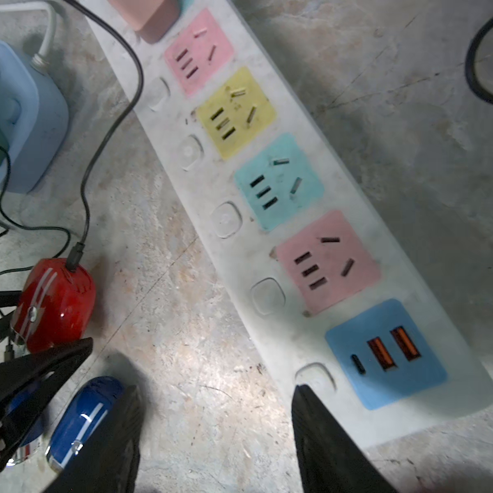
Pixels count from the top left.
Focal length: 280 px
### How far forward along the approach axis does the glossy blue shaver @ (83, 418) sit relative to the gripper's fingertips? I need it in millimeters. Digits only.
57

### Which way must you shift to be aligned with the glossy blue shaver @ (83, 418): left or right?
left

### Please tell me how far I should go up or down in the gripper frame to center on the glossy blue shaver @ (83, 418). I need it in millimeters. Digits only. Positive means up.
-97

